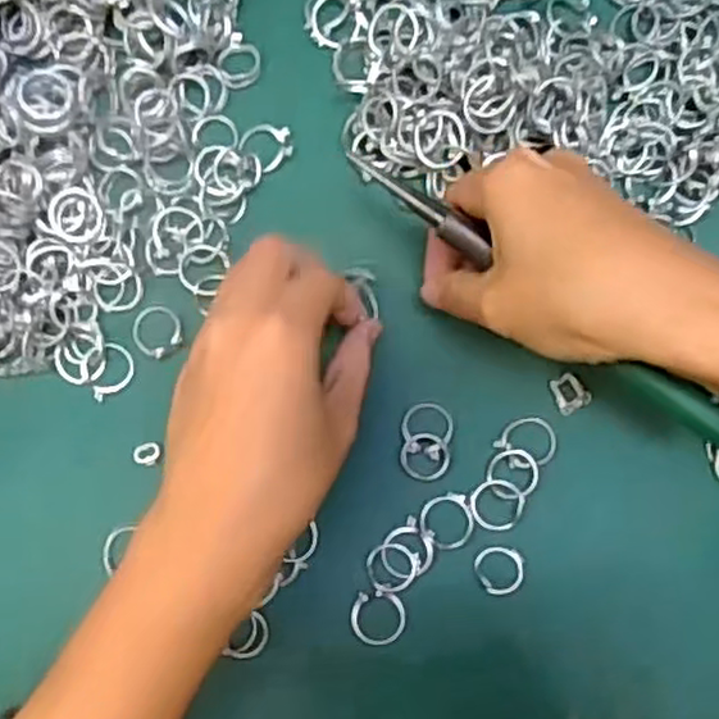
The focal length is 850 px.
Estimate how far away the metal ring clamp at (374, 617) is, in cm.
34.7
